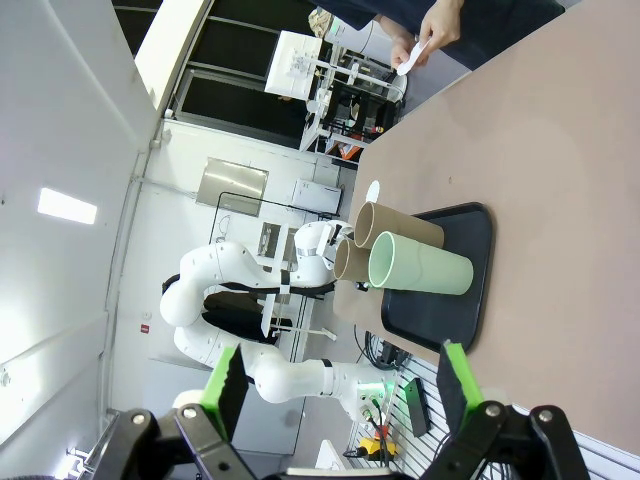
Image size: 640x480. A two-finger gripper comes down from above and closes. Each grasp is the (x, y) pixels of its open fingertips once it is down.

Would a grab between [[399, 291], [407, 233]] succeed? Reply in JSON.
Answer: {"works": true}

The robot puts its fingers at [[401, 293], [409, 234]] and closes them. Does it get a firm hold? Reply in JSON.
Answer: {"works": true}

